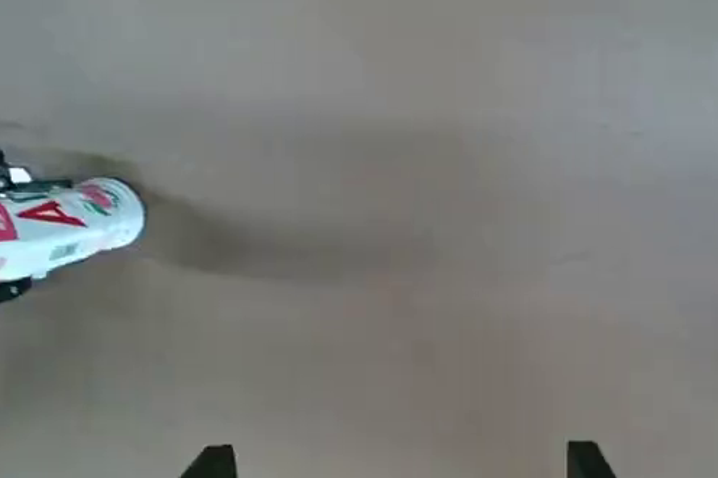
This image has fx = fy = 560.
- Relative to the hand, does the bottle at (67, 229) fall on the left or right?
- Left
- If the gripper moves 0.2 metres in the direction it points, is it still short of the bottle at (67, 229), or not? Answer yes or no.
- Yes
